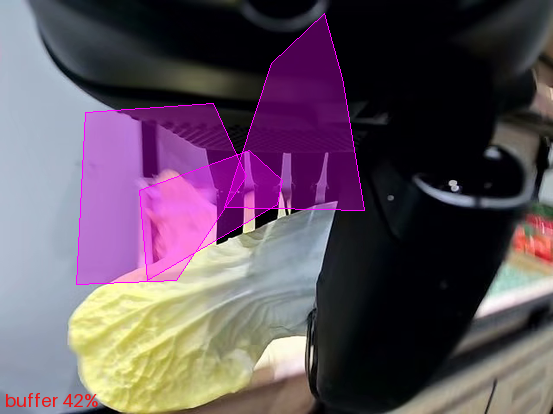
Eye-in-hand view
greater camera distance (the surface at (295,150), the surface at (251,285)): The surface at (251,285).
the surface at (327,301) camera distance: 6.7 centimeters.
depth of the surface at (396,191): 4.7 centimeters.
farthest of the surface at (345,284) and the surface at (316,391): The surface at (316,391).
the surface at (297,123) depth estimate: 6.4 centimeters.
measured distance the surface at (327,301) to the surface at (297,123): 4.5 centimeters.
